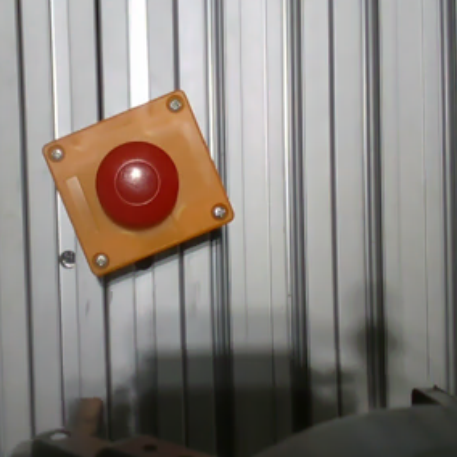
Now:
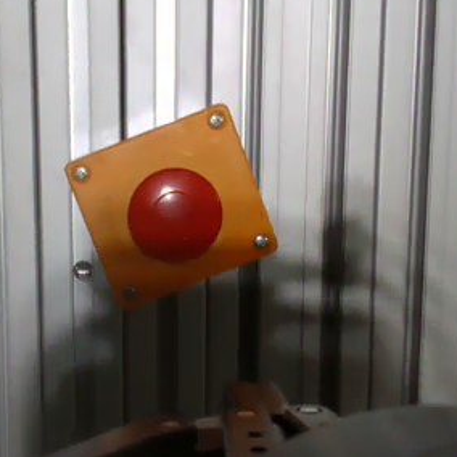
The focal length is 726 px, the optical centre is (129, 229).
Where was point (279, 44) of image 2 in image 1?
[238, 49]
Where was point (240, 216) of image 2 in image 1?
[198, 188]
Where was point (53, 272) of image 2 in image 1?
[40, 260]
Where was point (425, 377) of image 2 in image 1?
[392, 354]
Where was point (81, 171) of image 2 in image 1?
[56, 152]
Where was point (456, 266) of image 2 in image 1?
[414, 247]
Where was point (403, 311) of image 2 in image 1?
[366, 291]
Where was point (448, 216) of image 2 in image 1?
[402, 200]
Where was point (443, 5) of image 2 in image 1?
[384, 11]
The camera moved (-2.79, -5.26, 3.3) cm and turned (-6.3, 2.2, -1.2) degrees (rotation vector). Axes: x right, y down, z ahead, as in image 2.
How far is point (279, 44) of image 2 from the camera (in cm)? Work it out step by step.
In image 1: (238, 49)
Lens distortion: small
Corrected for the turn = (238, 49) rotated by (6.3, -2.2, 1.2) degrees = (218, -35)
Disparity in y = -35 - 44 = -79 px
Pixels from centre = -35 - 229 = -264 px
Depth = (focal length * move down - pixels from centre * move ahead) / disparity = (726 * (-5.26) - (-264) * 3.3) / (-79) = (-3818.76 - (-871.2)) / (-79) = -2947.56 / (-79) = 37.3 cm
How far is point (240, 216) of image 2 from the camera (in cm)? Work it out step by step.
In image 1: (198, 188)
Lens distortion: small
Corrected for the turn = (198, 188) rotated by (6.3, -2.2, 1.2) degrees = (172, 109)
Disparity in y = 109 - 216 = -107 px
Pixels from centre = 109 - 229 = -120 px
Depth = (focal length * move down - pixels from centre * move ahead) / disparity = (726 * (-5.26) - (-120) * 3.3) / (-107) = (-3818.76 - (-396)) / (-107) = -3422.76 / (-107) = 32.0 cm
